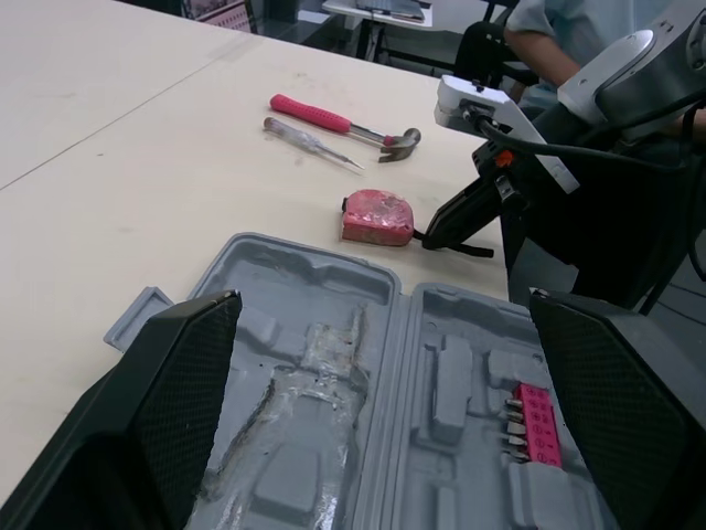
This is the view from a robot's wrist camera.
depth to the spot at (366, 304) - 0.281 m.
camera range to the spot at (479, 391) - 0.251 m.
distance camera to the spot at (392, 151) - 0.465 m.
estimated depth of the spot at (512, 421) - 0.236 m.
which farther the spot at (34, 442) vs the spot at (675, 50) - The spot at (675, 50).
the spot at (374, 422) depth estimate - 0.225 m.
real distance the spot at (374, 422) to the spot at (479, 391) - 0.068 m.
